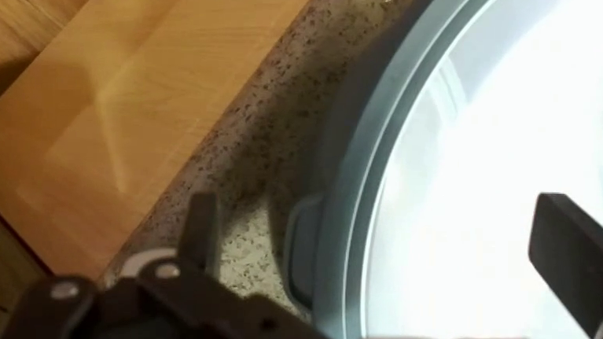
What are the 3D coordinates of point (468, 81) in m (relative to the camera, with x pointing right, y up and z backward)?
(0.065, 0.034, -0.226)

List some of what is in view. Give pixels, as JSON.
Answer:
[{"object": "translucent lid", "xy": [497, 151]}]

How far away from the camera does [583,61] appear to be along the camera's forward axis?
10.71 inches

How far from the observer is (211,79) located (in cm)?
47.9

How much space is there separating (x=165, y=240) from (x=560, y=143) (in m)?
0.21

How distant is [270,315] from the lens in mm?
95

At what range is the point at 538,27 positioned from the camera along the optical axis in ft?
0.80

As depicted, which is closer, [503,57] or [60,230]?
[503,57]

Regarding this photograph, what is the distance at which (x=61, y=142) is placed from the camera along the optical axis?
0.62 m

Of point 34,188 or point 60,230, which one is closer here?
point 60,230

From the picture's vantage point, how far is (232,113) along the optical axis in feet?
1.12

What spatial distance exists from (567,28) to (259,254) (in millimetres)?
207

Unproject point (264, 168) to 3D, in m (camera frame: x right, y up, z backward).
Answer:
(-0.023, 0.001, -0.348)

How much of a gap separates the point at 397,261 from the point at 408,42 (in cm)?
8.1

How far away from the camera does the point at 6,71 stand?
992 millimetres

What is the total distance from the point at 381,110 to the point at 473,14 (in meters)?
0.05

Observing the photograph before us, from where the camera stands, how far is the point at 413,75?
0.21 meters

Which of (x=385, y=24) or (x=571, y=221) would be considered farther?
(x=385, y=24)
